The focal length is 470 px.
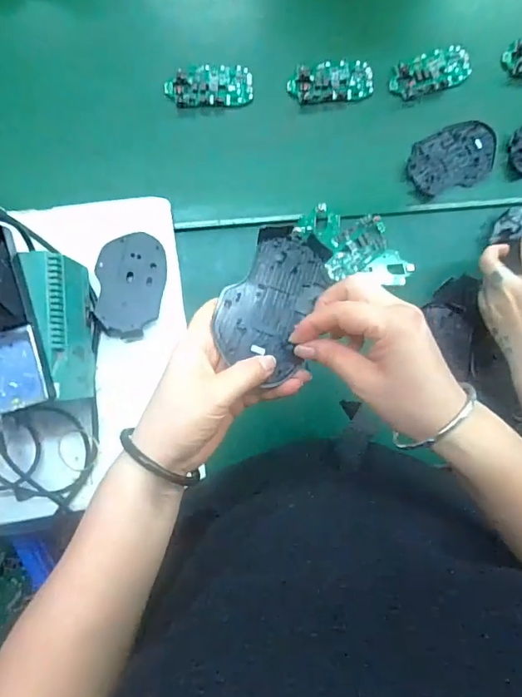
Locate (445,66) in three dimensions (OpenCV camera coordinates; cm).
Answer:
(22.0, -33.5, 55.4)

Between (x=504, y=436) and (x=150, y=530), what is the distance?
0.238m

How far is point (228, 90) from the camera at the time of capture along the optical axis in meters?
0.535

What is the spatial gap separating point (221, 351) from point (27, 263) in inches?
8.74

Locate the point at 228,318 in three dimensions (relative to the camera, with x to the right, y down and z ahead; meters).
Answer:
(-0.024, -0.021, 0.334)

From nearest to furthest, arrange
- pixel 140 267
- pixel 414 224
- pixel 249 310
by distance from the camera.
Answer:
pixel 249 310 → pixel 140 267 → pixel 414 224

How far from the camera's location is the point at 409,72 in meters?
0.548

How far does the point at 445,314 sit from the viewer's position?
534 millimetres

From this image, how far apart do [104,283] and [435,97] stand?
0.445 m

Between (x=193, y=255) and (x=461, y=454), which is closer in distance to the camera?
(x=461, y=454)

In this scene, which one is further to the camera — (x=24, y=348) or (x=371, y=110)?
(x=371, y=110)

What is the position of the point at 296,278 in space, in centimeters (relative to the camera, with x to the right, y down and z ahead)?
(2.7, -5.3, 34.9)

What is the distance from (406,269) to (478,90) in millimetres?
241

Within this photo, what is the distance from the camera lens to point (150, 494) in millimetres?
302

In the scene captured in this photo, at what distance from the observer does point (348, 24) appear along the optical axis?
1.778 ft

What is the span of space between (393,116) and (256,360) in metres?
0.399

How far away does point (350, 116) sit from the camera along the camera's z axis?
54.9 cm

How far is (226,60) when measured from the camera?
549 millimetres

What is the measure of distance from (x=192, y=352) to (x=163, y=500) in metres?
0.101

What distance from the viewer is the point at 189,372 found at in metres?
0.307

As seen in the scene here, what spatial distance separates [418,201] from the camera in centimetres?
55.6

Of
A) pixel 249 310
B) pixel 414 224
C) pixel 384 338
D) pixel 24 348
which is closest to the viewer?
pixel 384 338

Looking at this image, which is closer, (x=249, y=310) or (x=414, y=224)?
(x=249, y=310)
